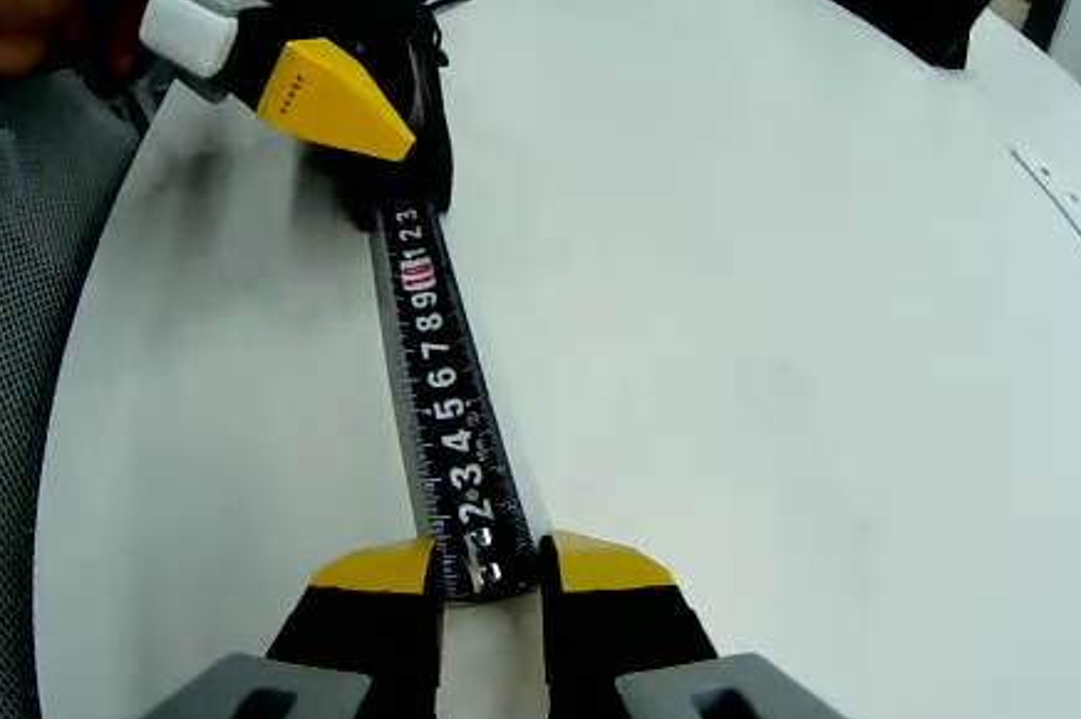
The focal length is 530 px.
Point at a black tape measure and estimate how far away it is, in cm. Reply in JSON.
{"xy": [464, 489], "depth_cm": 12.4}
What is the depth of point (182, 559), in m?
0.124
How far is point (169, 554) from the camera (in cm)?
12.5
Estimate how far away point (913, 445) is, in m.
0.124
